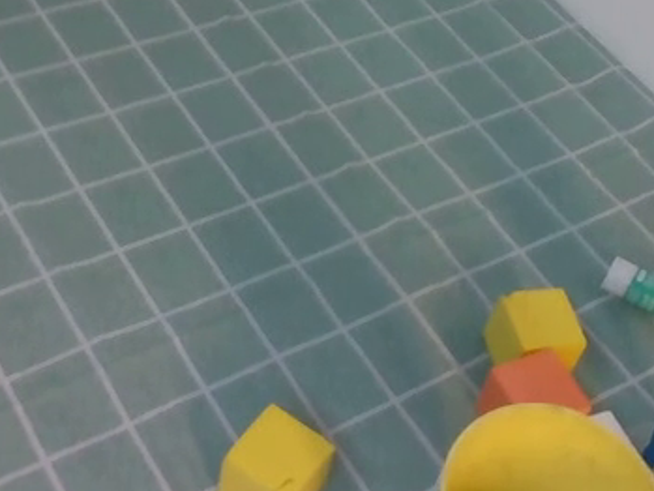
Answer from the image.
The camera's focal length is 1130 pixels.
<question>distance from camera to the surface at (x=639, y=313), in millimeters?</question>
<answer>623 millimeters.</answer>
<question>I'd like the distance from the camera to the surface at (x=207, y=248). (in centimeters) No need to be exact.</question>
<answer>61 centimeters.</answer>
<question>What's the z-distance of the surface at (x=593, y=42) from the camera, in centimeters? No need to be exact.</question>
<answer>78 centimeters.</answer>
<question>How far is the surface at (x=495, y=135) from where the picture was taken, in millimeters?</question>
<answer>703 millimeters.</answer>
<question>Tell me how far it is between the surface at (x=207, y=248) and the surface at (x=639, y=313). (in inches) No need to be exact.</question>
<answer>9 inches.</answer>
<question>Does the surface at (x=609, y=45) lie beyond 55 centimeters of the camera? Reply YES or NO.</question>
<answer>YES.</answer>
